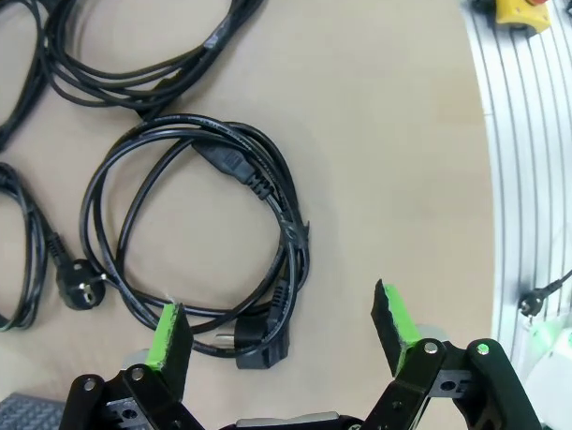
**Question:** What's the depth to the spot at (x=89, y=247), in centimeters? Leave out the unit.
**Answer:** 21.5

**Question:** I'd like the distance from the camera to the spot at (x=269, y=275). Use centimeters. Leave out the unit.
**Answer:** 22.2

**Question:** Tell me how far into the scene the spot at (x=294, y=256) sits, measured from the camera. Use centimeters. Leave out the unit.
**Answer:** 21.3

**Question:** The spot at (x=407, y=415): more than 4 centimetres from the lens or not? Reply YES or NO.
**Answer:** YES

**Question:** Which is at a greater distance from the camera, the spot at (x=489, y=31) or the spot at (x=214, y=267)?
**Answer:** spot at (x=489, y=31)

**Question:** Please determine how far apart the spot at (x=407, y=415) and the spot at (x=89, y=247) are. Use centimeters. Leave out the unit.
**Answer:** 22.6

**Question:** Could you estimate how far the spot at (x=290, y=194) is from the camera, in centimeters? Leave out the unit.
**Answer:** 21.2

